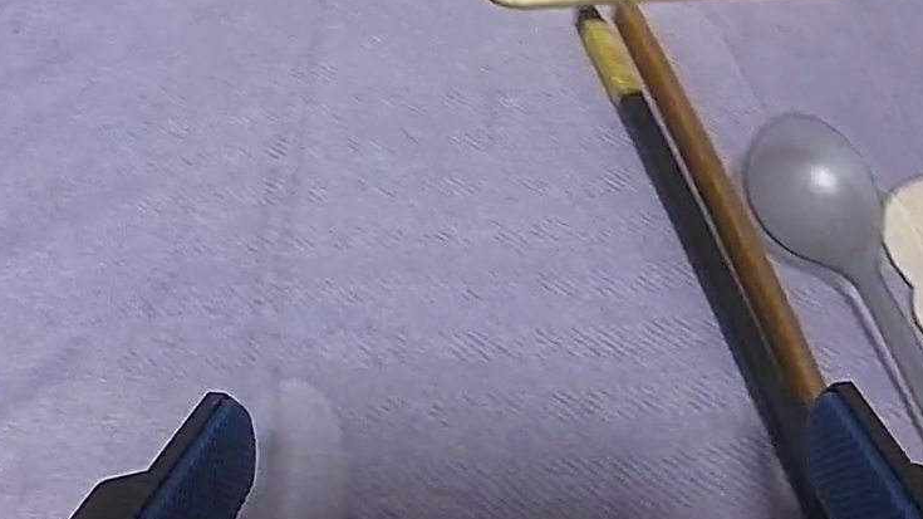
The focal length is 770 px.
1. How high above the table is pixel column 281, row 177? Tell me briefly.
Its height is 0 mm.
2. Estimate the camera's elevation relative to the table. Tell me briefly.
It's 132 mm up.
